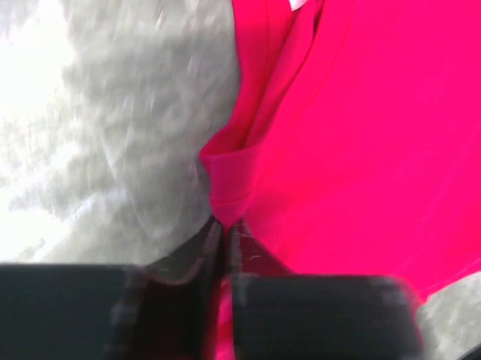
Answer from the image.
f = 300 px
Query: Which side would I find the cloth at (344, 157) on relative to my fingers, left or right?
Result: Right, no doubt.
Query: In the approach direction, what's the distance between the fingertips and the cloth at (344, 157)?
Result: Still 4.0 cm.
